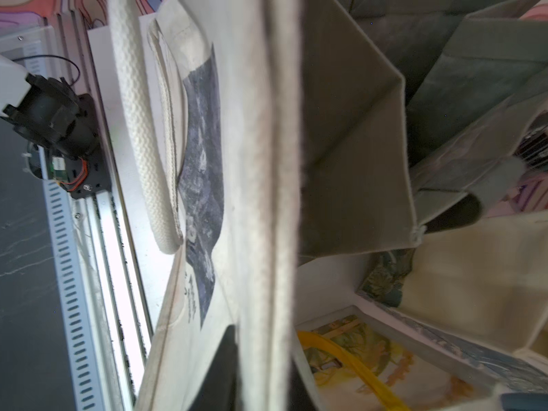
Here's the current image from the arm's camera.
Can you tell how far pixel x=42, y=50 is from the camera?
44.3cm
Please determine whether pixel x=90, y=104 is closer to the camera than pixel x=451, y=66. Reply YES or NO.
NO
Report the depth value at pixel x=508, y=77.
24.9cm
farther from camera: pixel x=124, y=338 than pixel x=93, y=50? Reply YES or NO.
NO
What's the depth of pixel x=60, y=179 in this frame?
37.7cm
If you stretched a string from pixel x=42, y=50 straight to pixel x=60, y=179, how long would it be?
29.2cm
